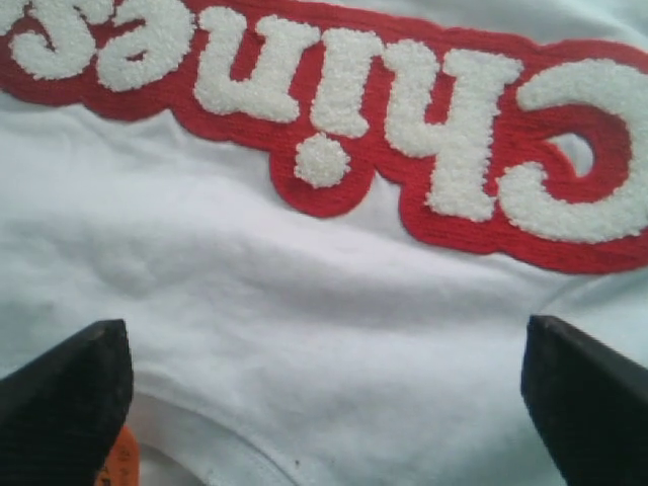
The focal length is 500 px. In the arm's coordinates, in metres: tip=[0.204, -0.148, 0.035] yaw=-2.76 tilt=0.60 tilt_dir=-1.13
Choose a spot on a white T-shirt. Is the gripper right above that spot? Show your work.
White T-shirt: pixel (303, 294)
Spot straight below the gripper: (332, 350)
Error right in the image ~ -0.010 m
Error up in the image ~ 0.018 m
Image right, in the arm's axes = (cos(yaw), sin(yaw)) = (cos(-2.76), sin(-2.76)) = (-0.928, -0.372)
Image up, in the arm's axes = (-sin(yaw), cos(yaw)) = (0.372, -0.928)
Move = error right * image right + error up * image up = -0.010 * (-0.928, -0.372) + 0.018 * (0.372, -0.928) = (0.016, -0.013) m
Target = tip + move = (0.204, -0.148) + (0.016, -0.013) = (0.220, -0.161) m
Distance to move = sqrt(0.016**2 + (-0.013)**2) = 0.021 m
Lined up (within 0.02 m)? 0.021 >= 0.02, so no
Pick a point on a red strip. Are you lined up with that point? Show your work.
Red strip: pixel (356, 167)
Spot straight below the gripper: (332, 350)
Error right in the image ~ 0.009 m
Error up in the image ~ 0.065 m
Image right, in the arm's axes = (cos(yaw), sin(yaw)) = (cos(-2.76), sin(-2.76)) = (-0.928, -0.372)
Image up, in the arm's axes = (-sin(yaw), cos(yaw)) = (0.372, -0.928)
Move = error right * image right + error up * image up = 0.009 * (-0.928, -0.372) + 0.065 * (0.372, -0.928) = (0.016, -0.064) m
Target = tip + move = (0.204, -0.148) + (0.016, -0.064) = (0.220, -0.212) m
Distance to move = sqrt(0.016**2 + (-0.064)**2) = 0.066 m
Lined up (within 0.02 m)? 0.066 >= 0.02, so no
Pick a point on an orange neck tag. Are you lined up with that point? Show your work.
Orange neck tag: pixel (120, 460)
Spot straight below the gripper: (332, 350)
Error right in the image ~ -0.060 m
Error up in the image ~ -0.030 m
Image right, in the arm's axes = (cos(yaw), sin(yaw)) = (cos(-2.76), sin(-2.76)) = (-0.928, -0.372)
Image up, in the arm's axes = (-sin(yaw), cos(yaw)) = (0.372, -0.928)
Move = error right * image right + error up * image up = -0.060 * (-0.928, -0.372) + (-0.030) * (0.372, -0.928) = (0.045, 0.050) m
Target = tip + move = (0.204, -0.148) + (0.045, 0.050) = (0.249, -0.098) m
Distance to move = sqrt(0.045**2 + 0.050**2) = 0.067 m
Lined up (within 0.02 m)? 0.067 >= 0.02, so no
